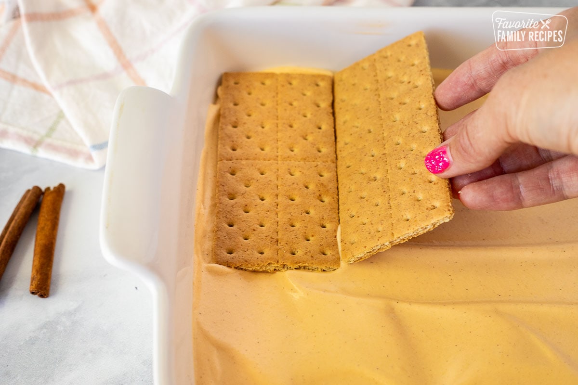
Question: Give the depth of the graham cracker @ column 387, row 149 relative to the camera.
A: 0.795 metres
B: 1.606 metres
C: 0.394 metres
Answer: C

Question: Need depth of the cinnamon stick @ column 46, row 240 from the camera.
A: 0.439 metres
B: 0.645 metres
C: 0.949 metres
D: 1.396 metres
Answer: A

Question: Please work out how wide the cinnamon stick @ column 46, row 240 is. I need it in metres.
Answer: 0.012 metres

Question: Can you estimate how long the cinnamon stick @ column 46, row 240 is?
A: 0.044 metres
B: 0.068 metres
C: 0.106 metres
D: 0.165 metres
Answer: B

